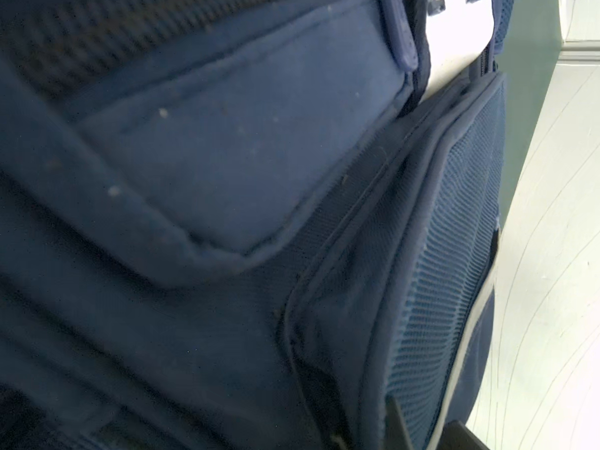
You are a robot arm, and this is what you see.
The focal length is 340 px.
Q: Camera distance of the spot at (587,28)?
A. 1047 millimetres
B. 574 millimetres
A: B
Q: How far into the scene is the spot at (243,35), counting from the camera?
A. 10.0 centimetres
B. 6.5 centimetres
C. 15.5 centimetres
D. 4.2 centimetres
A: B
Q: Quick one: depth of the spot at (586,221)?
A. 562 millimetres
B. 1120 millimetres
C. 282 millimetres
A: A
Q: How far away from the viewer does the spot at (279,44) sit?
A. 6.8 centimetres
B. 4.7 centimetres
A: A
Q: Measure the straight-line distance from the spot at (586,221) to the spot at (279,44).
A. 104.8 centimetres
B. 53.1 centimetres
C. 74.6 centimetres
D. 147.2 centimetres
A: C
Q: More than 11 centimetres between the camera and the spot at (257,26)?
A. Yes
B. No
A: B
